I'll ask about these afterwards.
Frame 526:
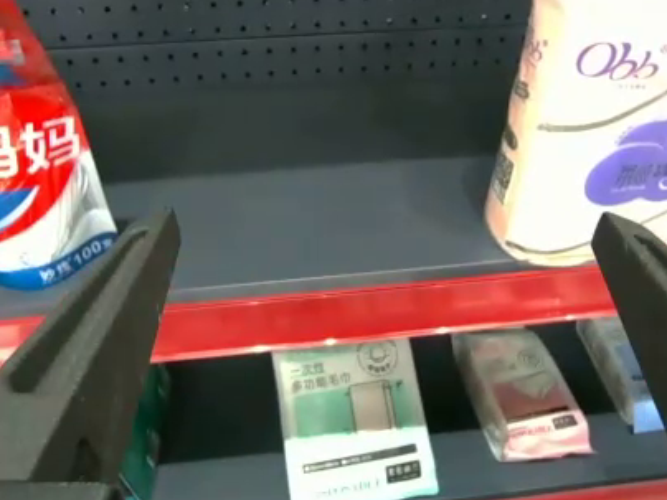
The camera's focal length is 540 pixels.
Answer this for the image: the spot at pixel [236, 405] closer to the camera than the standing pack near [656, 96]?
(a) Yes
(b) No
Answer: b
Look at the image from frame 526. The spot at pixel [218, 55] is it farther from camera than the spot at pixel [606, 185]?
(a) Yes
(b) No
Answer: a
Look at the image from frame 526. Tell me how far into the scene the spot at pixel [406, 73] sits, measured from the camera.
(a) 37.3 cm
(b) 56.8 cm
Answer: b
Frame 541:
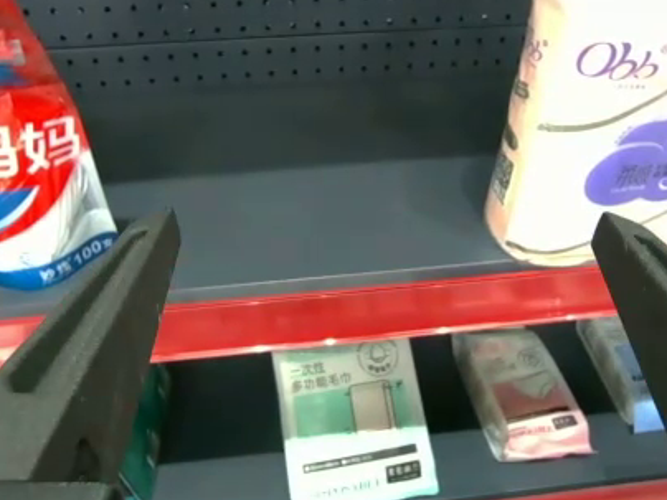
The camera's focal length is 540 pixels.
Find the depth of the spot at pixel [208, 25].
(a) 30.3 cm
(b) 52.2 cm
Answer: b
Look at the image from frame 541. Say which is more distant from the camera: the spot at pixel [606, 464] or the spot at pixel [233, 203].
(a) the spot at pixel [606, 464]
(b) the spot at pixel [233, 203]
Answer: a
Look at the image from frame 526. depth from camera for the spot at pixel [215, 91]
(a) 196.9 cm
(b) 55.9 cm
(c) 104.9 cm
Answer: b
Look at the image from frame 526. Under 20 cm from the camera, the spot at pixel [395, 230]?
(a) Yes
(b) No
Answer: b
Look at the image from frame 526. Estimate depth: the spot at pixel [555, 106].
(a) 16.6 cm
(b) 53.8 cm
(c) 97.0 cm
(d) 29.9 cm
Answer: d
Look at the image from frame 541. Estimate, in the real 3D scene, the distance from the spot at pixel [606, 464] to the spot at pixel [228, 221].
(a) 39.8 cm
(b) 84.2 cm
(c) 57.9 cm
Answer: c
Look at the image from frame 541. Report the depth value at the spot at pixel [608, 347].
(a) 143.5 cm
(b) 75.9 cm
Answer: b
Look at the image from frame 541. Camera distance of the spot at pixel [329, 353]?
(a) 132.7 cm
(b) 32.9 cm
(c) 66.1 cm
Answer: c
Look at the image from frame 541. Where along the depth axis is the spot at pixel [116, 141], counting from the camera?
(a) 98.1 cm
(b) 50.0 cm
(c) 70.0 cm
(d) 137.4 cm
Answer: b
